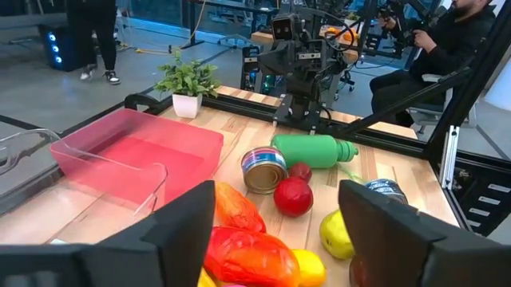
Horizontal alignment with the red tomato located at (293,198) requires moving which way, left or right?
=> right
How far should the hand move laterally to line up with the green bottle?
=> 11.6 cm right
lateral delta fingertips to the orange pepper located at (236,214)
=> 4.1 cm left
What is the separation between the fingertips and the can located at (263,163)?
=> 34.3 cm
